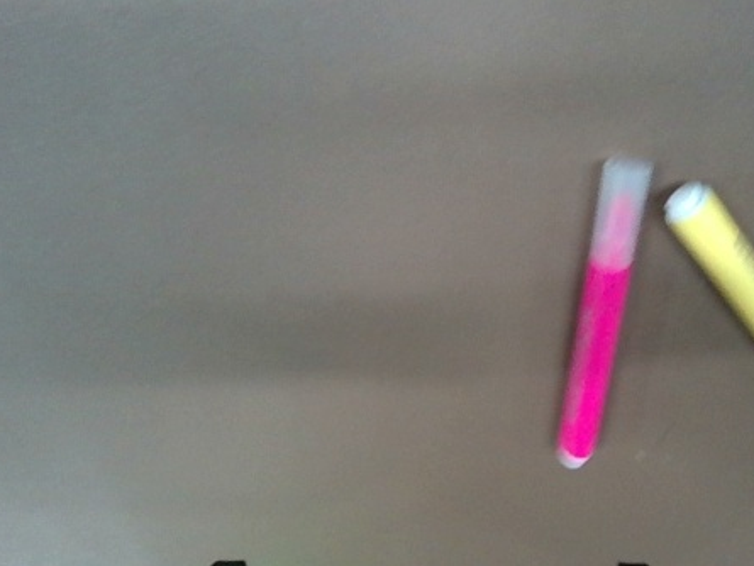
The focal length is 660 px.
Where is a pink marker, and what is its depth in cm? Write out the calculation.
Position in the image: (593, 338)
Edges: (577, 309), (622, 317)
Size in pixels = √((622 - 577)² + (317 - 309)²) = 46 px
Real size ≈ 1.7 cm
Depth = focal length × real size / size in pixels = 660 × 1.7 / 46 = 24.4 cm
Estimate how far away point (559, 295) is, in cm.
25.4
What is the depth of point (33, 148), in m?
0.24
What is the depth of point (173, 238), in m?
0.25
